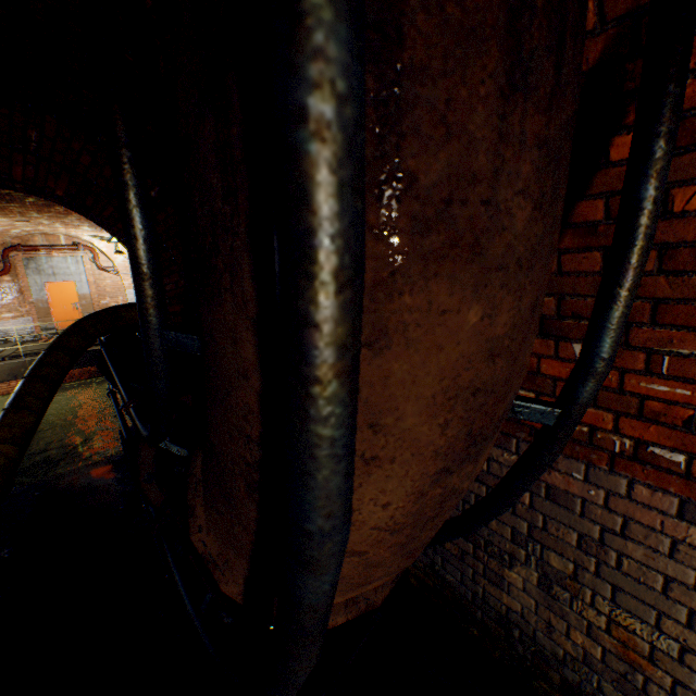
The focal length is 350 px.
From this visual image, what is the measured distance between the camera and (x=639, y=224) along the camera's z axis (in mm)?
947

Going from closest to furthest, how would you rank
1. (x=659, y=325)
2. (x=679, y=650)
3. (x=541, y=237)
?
1. (x=541, y=237)
2. (x=659, y=325)
3. (x=679, y=650)

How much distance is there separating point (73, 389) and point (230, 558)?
51.6ft

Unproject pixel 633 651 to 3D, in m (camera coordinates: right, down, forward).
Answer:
(1.28, 1.36, 1.56)

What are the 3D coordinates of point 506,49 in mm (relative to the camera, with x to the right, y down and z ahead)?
(253, -477, 557)

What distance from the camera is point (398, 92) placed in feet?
1.77

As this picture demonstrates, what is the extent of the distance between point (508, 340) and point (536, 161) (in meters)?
0.35

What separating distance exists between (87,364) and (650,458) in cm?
1776

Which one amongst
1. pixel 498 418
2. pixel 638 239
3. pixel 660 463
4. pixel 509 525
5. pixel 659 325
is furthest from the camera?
pixel 509 525

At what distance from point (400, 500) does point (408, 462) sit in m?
0.13

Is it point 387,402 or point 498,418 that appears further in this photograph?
point 498,418

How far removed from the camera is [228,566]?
1.29 m

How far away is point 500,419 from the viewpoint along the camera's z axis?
95 centimetres

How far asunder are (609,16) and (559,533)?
6.57 ft

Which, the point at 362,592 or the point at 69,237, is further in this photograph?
the point at 69,237

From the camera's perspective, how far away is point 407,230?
0.60m

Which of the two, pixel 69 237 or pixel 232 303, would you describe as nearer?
pixel 232 303

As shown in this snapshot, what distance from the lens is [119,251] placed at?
1461 cm

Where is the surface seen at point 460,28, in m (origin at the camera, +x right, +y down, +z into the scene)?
(0.17, -0.48, 0.52)

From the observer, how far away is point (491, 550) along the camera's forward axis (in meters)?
2.08

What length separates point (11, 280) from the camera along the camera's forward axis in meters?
14.3

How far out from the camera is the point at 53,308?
50.0 ft

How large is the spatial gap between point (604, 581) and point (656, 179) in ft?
5.58
